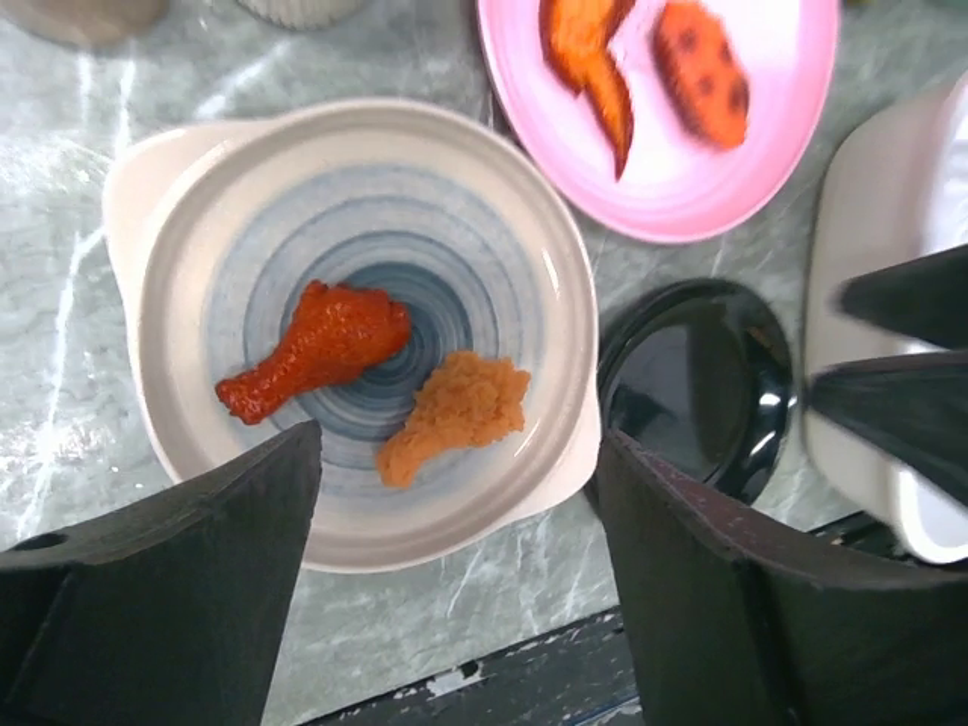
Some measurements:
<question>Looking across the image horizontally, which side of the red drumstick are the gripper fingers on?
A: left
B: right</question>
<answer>B</answer>
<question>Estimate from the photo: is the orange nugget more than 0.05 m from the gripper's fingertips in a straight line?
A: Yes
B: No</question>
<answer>A</answer>
